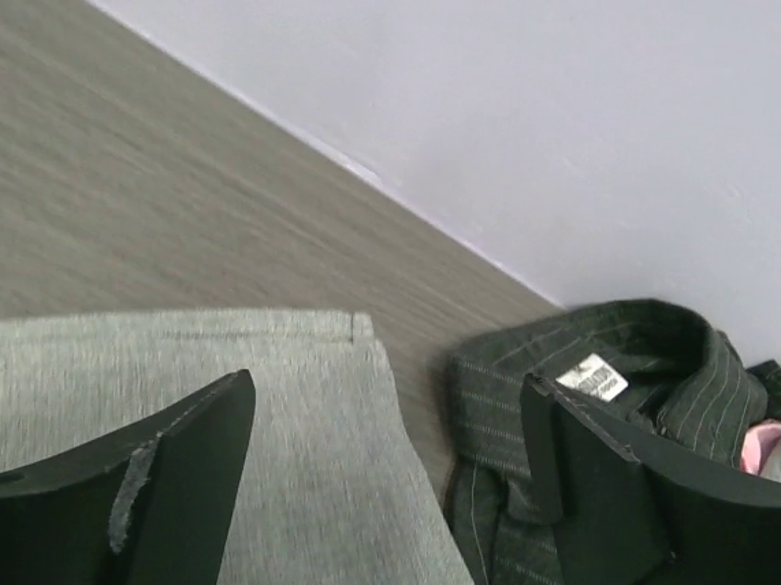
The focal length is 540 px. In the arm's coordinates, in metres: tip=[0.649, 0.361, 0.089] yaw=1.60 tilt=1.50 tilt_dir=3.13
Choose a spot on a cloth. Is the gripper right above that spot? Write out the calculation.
Cloth: at (343, 563)
Where the gripper would land: (313, 455)
Offset right in the picture ~ 0.016 m
Offset up in the picture ~ -0.033 m
Picture right, in the arm's axes = (cos(yaw), sin(yaw)) = (cos(1.60), sin(1.60)) = (-0.029, 1.000)
Picture up, in the arm's axes = (-sin(yaw), cos(yaw)) = (-1.000, -0.029)
Move = offset right * picture right + offset up * picture up = 0.016 * (-0.029, 1.000) + (-0.033) * (-1.000, -0.029) = (0.033, 0.017) m
Target = tip + move = (0.649, 0.361) + (0.033, 0.017) = (0.682, 0.378) m
Length of the move = sqrt(0.033**2 + 0.017**2) = 0.037 m
Lined up (within 0.02 m)? 0.037 >= 0.02, so no
